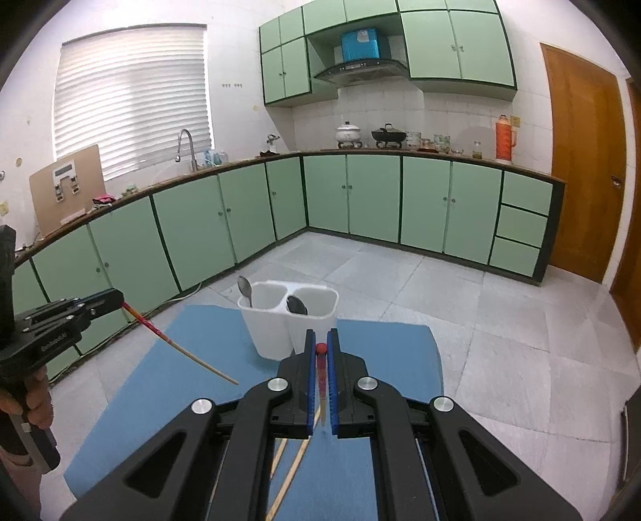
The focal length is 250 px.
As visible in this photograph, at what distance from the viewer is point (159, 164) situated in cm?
152.8

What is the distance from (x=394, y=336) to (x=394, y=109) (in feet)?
7.25

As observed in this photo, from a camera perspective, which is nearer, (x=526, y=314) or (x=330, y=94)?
(x=526, y=314)

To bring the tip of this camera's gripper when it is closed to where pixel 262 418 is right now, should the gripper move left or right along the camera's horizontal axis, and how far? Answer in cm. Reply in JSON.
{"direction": "left", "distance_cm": 1.8}

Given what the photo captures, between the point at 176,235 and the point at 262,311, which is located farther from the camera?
the point at 176,235

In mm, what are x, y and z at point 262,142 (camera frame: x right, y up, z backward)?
(-615, 1367, -2280)

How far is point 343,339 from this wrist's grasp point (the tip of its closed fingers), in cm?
33.8

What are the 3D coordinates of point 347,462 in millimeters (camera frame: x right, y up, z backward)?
(34, -245, -247)

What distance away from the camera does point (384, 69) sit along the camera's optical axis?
4.599ft

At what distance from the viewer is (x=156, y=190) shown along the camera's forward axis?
1169mm

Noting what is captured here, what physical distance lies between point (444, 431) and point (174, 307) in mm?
1714

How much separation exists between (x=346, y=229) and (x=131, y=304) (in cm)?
181.0

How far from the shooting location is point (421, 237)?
69.13 inches

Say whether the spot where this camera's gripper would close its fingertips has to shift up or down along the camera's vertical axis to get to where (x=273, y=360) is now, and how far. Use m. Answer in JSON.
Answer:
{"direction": "down", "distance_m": 0.120}

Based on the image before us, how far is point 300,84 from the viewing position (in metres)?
1.79

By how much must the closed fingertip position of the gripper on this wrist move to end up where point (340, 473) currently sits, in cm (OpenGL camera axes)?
(2.4, -21.7, -10.4)

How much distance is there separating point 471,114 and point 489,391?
6.636 feet

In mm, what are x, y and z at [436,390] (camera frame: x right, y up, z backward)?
(184, -187, -327)

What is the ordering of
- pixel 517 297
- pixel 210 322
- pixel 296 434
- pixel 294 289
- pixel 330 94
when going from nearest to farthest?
pixel 296 434 → pixel 294 289 → pixel 210 322 → pixel 517 297 → pixel 330 94

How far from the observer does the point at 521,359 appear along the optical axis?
0.83 m

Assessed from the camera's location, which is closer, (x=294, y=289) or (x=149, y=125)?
(x=294, y=289)

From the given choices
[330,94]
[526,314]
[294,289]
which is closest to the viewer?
[294,289]

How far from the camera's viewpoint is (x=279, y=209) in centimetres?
204.8

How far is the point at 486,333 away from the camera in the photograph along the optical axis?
103.6cm

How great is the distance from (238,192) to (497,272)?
1.99 metres

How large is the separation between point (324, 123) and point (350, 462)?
110.14 inches

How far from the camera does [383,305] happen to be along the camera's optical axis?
1339 mm
